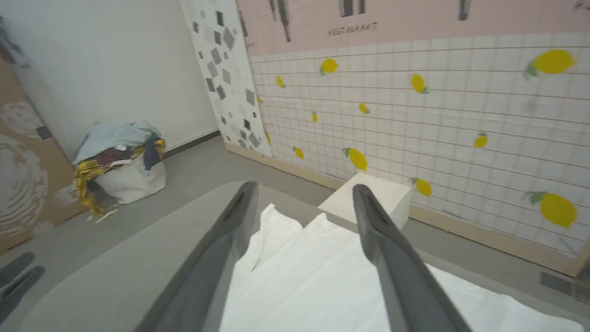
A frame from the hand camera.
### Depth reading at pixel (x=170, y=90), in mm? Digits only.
1852

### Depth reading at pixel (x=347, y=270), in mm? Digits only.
356

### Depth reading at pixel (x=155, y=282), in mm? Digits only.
387

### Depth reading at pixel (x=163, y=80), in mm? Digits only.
1792

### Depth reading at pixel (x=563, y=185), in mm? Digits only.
560

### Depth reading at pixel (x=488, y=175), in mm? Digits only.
675

